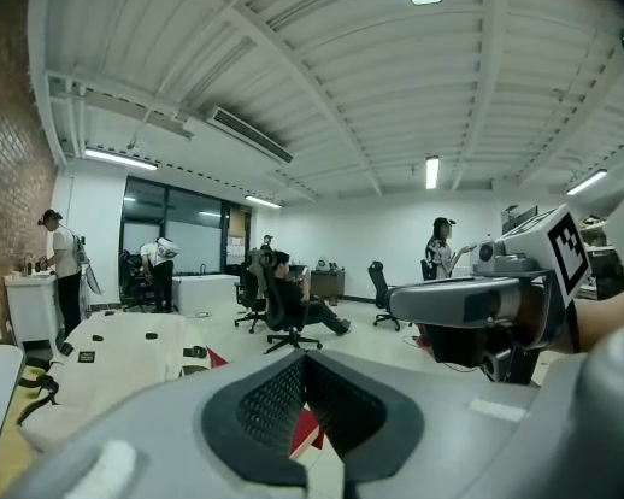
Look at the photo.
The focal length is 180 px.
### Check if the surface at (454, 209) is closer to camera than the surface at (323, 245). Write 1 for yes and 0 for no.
1

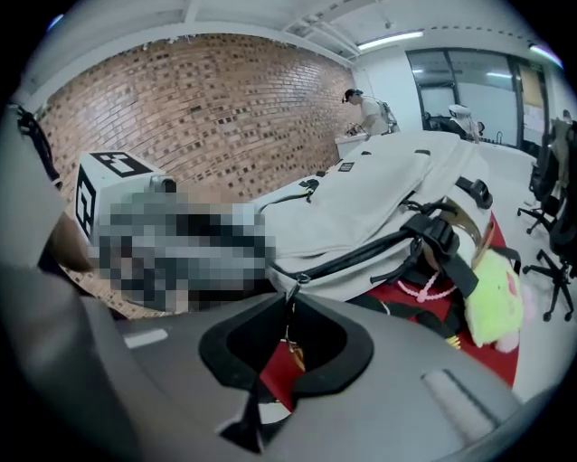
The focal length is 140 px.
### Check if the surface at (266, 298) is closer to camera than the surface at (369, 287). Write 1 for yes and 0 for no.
1

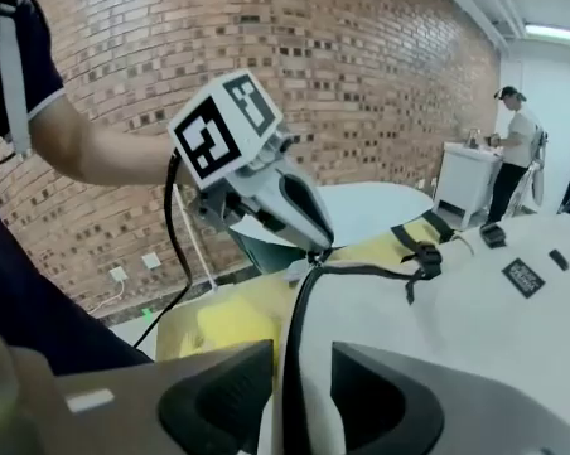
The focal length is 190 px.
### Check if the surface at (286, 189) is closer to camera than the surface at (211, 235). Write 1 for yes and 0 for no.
1

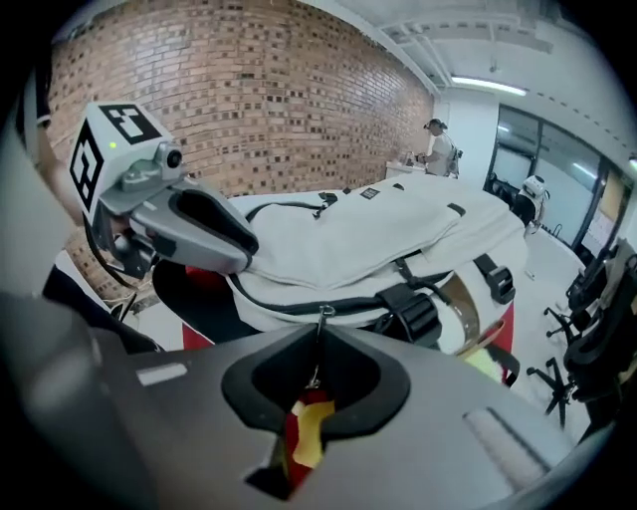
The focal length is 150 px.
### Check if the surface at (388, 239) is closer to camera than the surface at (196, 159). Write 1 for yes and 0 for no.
1

